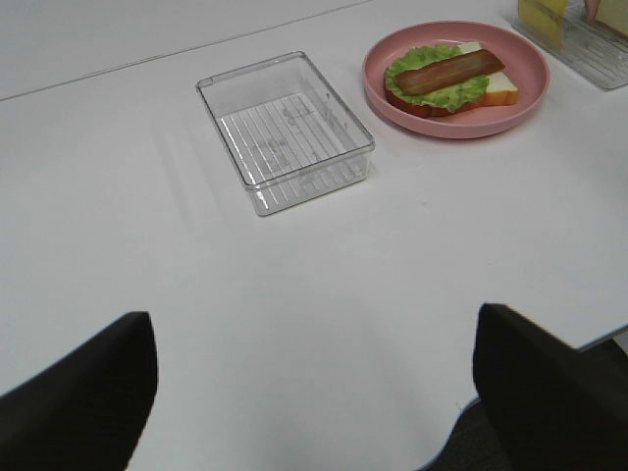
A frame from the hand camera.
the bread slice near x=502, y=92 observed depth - 543 millimetres
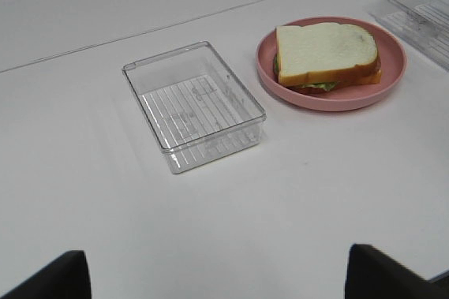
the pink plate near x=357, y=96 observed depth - 538 millimetres
